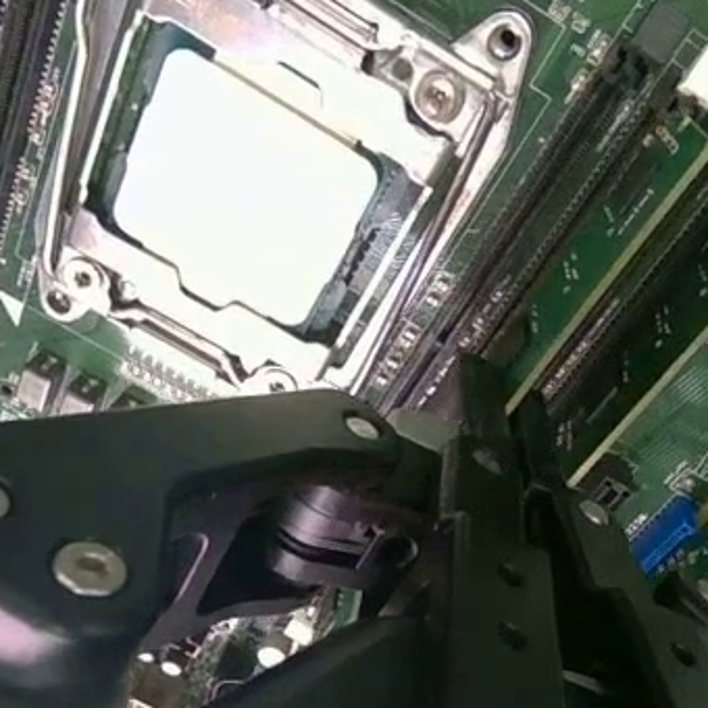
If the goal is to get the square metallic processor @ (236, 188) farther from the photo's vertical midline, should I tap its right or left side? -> Right.
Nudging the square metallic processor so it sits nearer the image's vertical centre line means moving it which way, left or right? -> Right.
